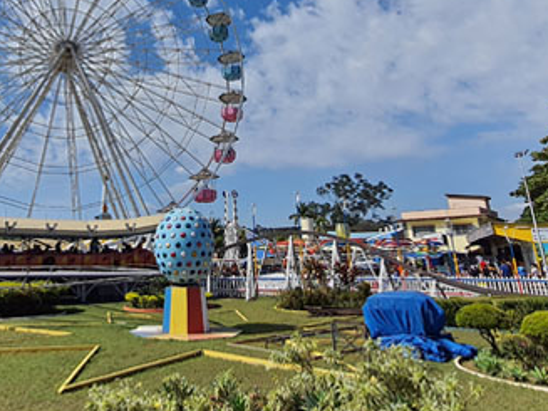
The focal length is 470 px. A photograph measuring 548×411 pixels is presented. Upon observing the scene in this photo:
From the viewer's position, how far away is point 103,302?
79.9 feet

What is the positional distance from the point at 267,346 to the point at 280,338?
4.02 ft

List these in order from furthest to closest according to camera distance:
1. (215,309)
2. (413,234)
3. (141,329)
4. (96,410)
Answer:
(413,234) > (215,309) > (141,329) > (96,410)

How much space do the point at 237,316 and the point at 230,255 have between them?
75.6 ft

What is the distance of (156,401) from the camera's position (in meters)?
4.84

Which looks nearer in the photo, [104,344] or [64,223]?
[104,344]

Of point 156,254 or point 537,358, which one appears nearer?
point 537,358

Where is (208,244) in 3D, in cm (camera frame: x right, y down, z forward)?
(-220, 124, 1482)

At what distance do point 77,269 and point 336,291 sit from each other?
13.7 meters

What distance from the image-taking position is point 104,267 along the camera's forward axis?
25286mm

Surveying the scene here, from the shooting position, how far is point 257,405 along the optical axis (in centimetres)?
663

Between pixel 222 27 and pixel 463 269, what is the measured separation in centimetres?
2726

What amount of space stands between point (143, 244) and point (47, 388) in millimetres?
25631

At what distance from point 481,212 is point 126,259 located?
42.7m

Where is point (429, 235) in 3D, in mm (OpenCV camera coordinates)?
(15687, 3248, 54402)

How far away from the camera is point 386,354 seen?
7.03 meters

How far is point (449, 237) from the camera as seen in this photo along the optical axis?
4376cm

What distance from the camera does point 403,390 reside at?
614 cm

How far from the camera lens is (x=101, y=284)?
24380 mm

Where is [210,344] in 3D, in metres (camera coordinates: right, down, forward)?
(-1.76, 3.64, 12.18)

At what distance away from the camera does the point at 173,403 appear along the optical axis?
492 centimetres

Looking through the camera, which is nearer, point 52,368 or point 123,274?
point 52,368

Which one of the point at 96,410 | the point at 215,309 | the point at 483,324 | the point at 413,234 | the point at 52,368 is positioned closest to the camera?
the point at 96,410
